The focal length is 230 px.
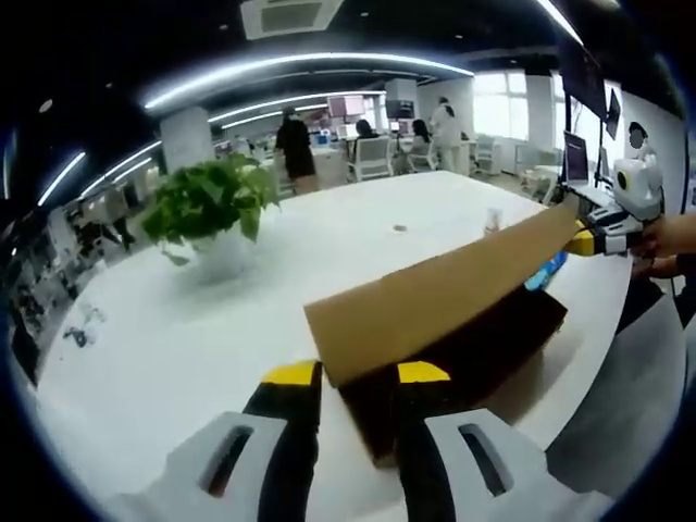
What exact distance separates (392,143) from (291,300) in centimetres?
377.0

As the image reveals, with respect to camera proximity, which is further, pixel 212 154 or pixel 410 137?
pixel 212 154

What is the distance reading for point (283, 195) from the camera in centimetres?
303.5

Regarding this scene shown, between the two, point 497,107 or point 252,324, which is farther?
point 497,107

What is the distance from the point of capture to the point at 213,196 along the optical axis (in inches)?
13.91

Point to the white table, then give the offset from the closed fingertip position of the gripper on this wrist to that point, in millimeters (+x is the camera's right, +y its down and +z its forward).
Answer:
[218, 326], offset (-267, 80, 251)

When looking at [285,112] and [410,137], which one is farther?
[410,137]

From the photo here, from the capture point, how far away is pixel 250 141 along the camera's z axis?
4838 millimetres

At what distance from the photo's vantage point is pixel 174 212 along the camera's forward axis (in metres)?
0.35

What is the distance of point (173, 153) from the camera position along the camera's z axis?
3.50 meters

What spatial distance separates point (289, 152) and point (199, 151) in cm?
329.3

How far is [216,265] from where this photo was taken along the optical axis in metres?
0.50

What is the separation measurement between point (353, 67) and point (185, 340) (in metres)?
5.78

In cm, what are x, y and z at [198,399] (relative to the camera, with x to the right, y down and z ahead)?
(-24.1, 21.4, 23.9)

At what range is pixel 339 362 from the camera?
90 millimetres

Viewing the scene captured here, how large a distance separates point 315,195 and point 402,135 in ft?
10.27

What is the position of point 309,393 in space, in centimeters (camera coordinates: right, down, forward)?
(-1.9, 5.3, 7.8)

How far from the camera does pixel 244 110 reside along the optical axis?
4.39 metres
